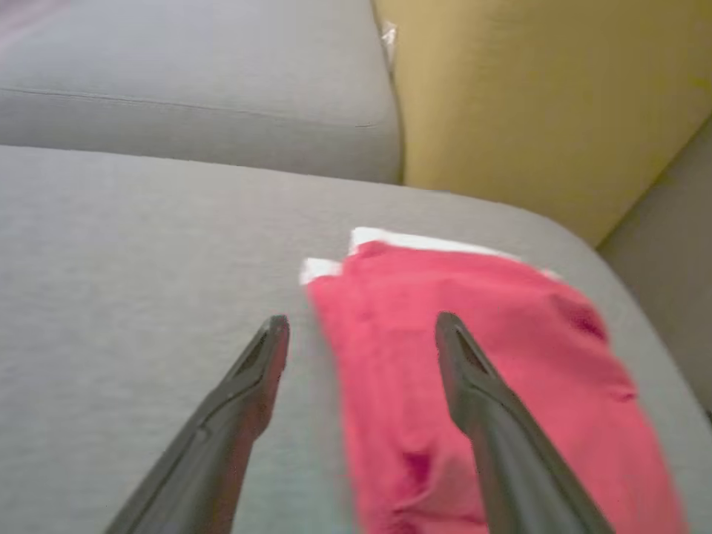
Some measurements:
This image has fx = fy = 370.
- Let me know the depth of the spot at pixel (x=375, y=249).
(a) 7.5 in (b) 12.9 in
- a
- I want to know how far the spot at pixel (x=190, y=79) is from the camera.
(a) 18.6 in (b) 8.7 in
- a
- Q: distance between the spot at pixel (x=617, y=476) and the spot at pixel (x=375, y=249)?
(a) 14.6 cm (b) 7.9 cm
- a
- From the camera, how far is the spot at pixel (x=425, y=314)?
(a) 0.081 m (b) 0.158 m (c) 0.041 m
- b
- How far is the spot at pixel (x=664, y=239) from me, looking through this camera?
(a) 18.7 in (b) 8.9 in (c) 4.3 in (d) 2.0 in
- a
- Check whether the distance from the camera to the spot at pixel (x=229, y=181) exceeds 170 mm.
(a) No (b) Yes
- b
